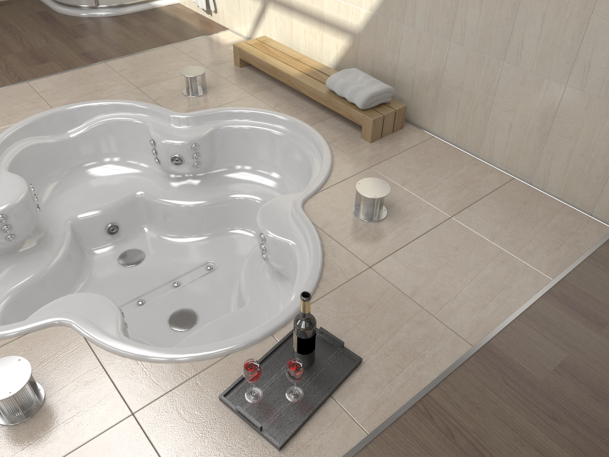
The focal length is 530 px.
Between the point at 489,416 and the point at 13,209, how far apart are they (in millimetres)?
2170

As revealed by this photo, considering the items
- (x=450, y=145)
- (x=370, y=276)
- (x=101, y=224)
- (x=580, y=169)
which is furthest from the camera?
(x=101, y=224)

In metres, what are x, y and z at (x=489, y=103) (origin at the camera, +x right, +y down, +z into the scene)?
(0.89, -0.60, 2.52)

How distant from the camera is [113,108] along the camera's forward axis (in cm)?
306

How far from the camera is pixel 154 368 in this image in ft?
5.55

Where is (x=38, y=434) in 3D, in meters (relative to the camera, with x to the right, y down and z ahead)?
(-0.76, 0.59, 1.51)

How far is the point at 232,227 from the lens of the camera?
10.4 feet

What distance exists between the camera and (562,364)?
68.3 inches

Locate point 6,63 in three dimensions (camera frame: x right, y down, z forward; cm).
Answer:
(-196, -109, 347)

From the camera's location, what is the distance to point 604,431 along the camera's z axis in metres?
1.55

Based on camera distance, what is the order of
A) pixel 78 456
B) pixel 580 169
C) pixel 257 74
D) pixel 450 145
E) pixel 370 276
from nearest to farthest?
pixel 78 456, pixel 370 276, pixel 580 169, pixel 450 145, pixel 257 74

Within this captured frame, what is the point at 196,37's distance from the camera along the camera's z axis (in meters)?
3.87

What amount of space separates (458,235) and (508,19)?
0.96 metres

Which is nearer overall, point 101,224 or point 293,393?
point 293,393

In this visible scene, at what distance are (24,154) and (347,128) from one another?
68.4 inches

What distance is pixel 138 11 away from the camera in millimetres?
4301

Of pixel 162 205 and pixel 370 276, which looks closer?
pixel 370 276

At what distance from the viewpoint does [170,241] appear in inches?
123

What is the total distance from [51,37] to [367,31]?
93.6 inches

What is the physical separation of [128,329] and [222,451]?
4.27 feet

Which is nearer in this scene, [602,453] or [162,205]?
[602,453]

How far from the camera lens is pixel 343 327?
72.2 inches

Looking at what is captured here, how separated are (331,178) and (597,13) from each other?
126 centimetres
